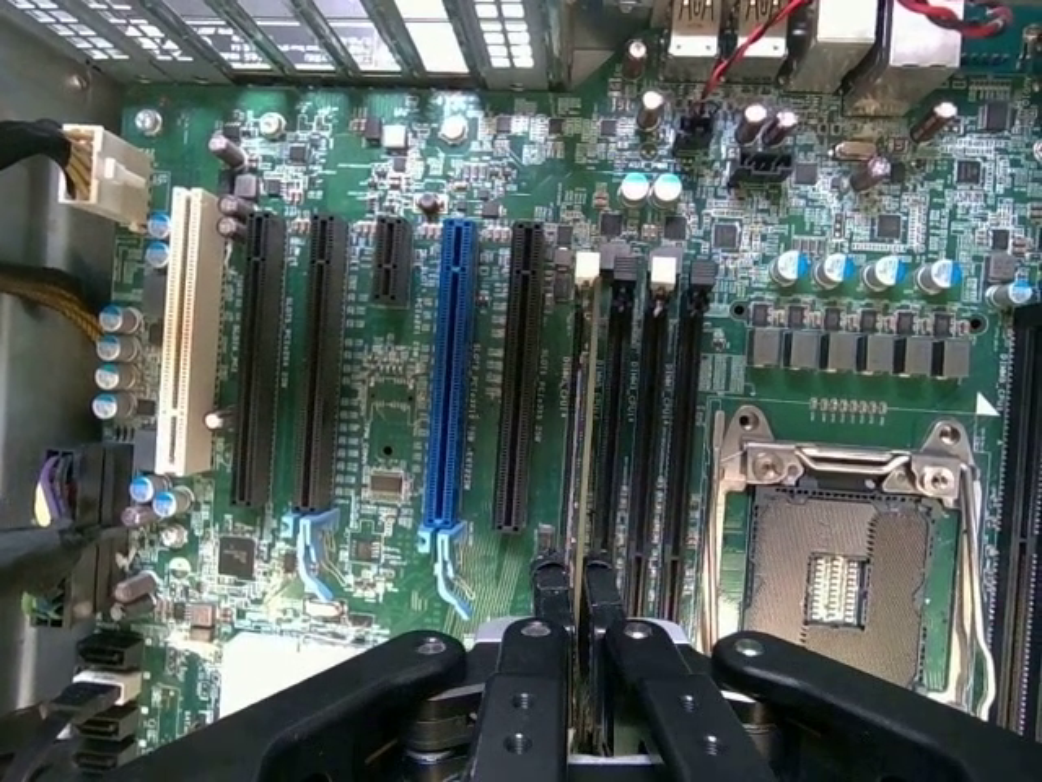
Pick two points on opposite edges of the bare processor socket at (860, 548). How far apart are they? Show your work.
True size ≈ 7.4 cm
Opposite edges: (708, 538), (969, 556)
Size in pixels = √((969 - 708)² + (556 - 538)²) = 262 px
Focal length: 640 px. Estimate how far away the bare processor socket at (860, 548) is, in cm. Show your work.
Depth = focal length · true size / size in pixels = 640 · 7.4 / 262 = 18.1 cm
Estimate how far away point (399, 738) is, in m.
0.10
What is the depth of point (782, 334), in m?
0.18
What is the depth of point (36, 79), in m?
0.18
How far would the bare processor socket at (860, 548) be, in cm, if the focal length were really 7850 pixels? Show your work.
Depth = focal length · true size / size in pixels = 7850 · 7.4 / 262 = 221.7 cm
